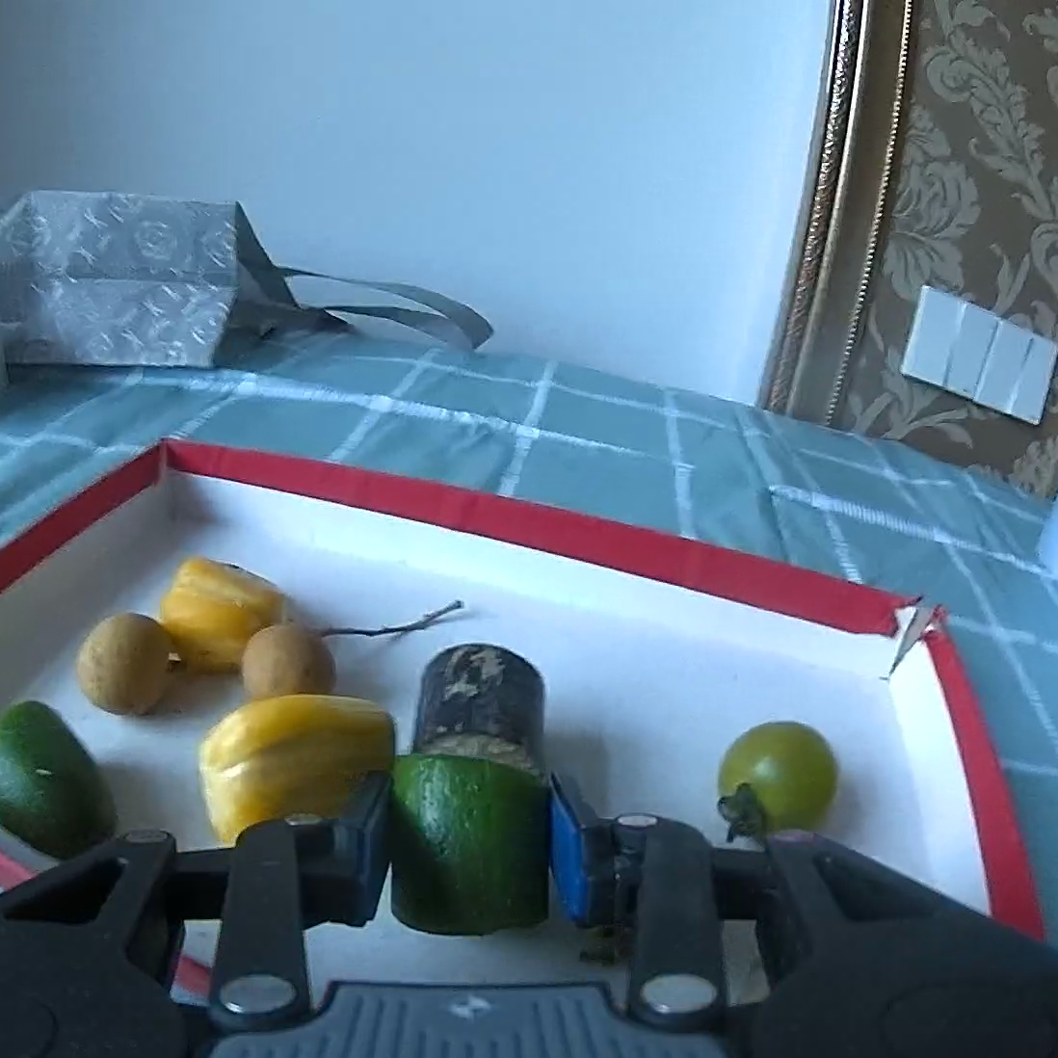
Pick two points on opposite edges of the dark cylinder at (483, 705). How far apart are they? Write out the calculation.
True size: about 3.2 cm
Edges: (420, 691), (543, 719)
Apparent size = sqrt((543 - 420)^2 + (719 - 691)^2) = 126 px
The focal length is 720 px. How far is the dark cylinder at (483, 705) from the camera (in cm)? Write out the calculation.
Depth = focal length * true size / apparent size = 720 * 3.2 / 126 = 18.3 cm
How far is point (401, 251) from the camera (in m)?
0.63
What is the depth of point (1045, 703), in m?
0.25
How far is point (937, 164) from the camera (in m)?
0.44
